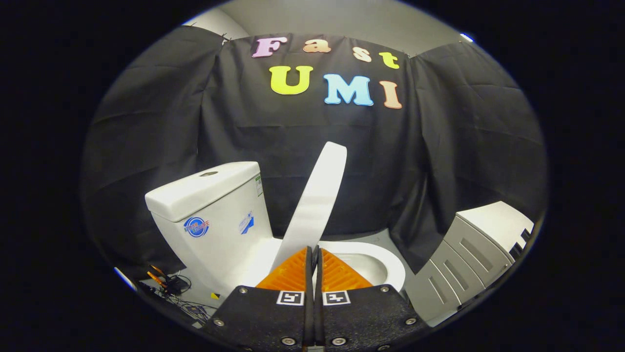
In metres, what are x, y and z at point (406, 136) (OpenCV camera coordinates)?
(0.733, -0.445, 1.142)

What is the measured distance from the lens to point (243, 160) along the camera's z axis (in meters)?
1.06

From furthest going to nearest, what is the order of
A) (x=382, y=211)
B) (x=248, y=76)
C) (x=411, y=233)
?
1. (x=382, y=211)
2. (x=411, y=233)
3. (x=248, y=76)

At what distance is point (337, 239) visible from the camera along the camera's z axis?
123.5 centimetres

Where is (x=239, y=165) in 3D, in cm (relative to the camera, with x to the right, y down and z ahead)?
(-24.6, -6.0, 46.0)

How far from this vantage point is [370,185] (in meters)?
1.23

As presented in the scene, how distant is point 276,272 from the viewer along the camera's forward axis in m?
0.09

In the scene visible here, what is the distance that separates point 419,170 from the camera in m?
1.13

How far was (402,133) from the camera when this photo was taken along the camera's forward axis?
3.705 feet

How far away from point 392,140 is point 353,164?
1.337ft

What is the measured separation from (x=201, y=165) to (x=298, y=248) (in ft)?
3.83

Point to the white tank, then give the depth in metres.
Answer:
(215, 215), 0.276 metres

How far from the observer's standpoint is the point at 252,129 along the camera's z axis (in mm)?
1003

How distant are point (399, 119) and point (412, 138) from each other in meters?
0.21

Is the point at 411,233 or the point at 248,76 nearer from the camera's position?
the point at 248,76

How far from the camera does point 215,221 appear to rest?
274 mm

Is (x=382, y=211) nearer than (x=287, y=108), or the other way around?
(x=287, y=108)

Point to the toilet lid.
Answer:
[316, 195]

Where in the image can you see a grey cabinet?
[468,254]

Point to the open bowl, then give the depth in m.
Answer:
(385, 264), 0.409 m

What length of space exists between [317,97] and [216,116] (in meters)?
0.76

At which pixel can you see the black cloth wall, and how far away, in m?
[439,146], 0.903 m
